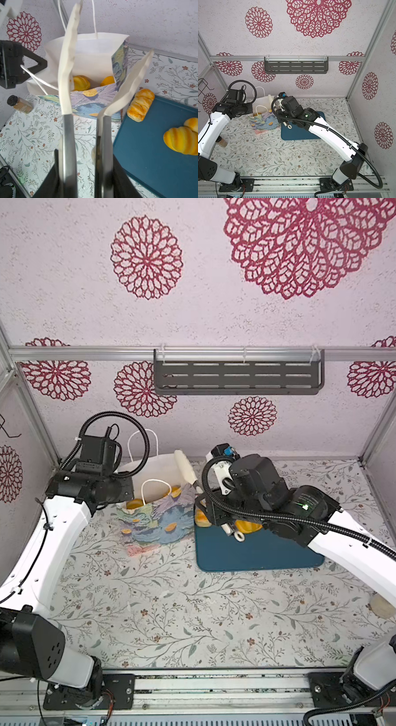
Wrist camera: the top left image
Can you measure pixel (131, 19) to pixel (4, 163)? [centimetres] 80 cm
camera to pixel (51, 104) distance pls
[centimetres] 51 cm
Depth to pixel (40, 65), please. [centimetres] 23 cm
